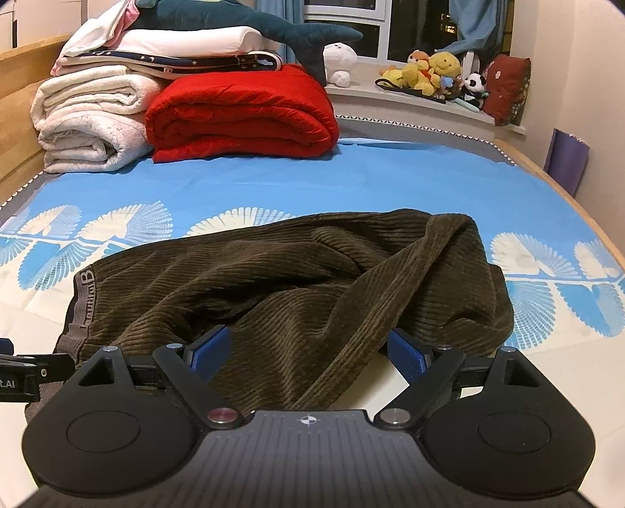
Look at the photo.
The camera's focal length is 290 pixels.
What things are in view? A bed with a patterned sheet, a crumpled brown ribbed cloth, folded bedding, a window with curtains, soft toys on the sill, and a black gripper with blue pads.
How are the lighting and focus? The scene is brightly and evenly lit indoors, and the image is mostly in focus.
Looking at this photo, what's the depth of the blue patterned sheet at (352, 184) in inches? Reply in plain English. In camera coordinates, the blue patterned sheet at (352, 184) has a depth of 27.8 inches.
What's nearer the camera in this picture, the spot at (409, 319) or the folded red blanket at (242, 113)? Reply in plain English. Between the spot at (409, 319) and the folded red blanket at (242, 113), the one closer to the camera is the spot at (409, 319).
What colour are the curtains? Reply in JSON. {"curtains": "blue"}
